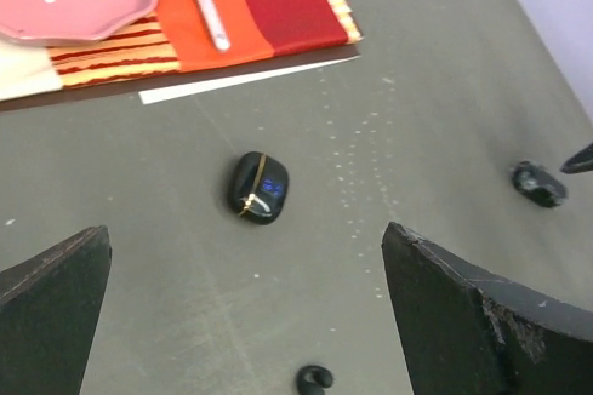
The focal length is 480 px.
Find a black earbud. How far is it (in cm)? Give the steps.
Pixel: (314, 377)
Opposite edges: (297, 376), (323, 389)
Span in pixels = √((323 - 297)² + (389 - 376)²) = 29 px
Actual span ≈ 1.9 cm
Depth = focal length · actual span / span in pixels = 480 · 1.9 / 29 = 31.4 cm
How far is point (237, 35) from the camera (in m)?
0.410
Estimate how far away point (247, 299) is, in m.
0.337
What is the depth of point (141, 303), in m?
0.305
